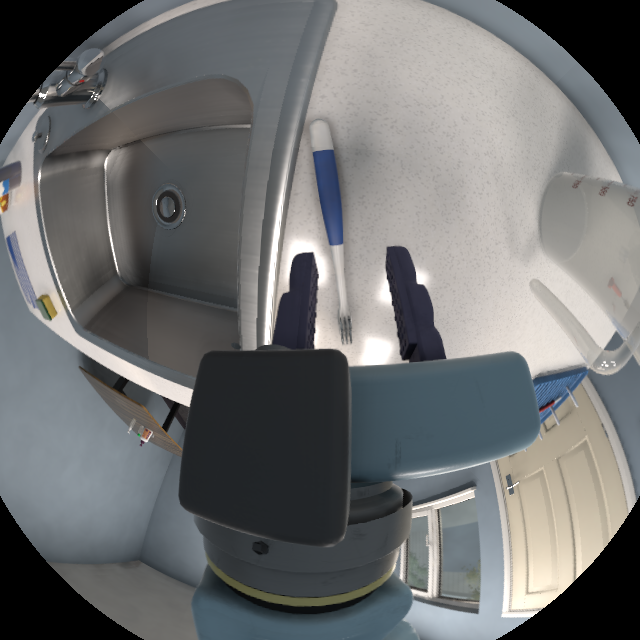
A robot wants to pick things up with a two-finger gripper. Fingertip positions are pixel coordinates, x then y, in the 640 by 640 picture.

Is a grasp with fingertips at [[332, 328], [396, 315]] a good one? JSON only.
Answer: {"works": false, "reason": "off_balance"}

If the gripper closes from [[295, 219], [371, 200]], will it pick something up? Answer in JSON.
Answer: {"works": true}

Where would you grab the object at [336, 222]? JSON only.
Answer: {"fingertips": [[313, 241], [358, 236]]}

